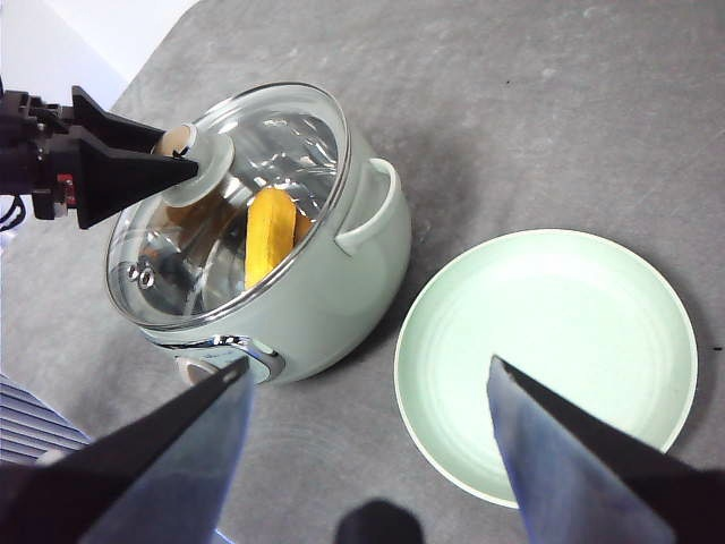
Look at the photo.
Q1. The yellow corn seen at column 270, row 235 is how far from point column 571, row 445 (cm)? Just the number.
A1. 37.2

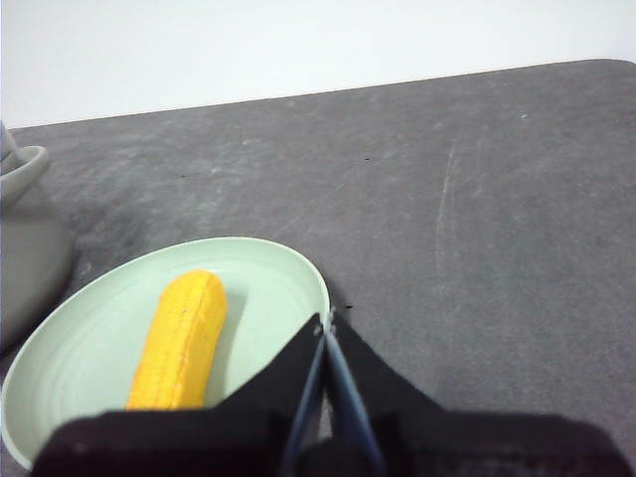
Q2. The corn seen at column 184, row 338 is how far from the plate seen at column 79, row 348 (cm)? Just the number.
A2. 10.3

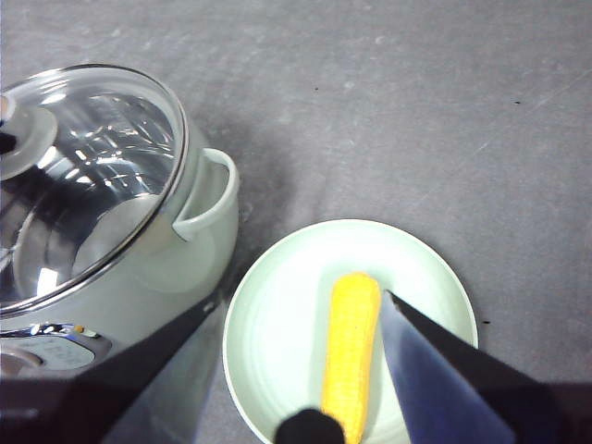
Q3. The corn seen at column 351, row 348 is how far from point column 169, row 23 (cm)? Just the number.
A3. 57.6

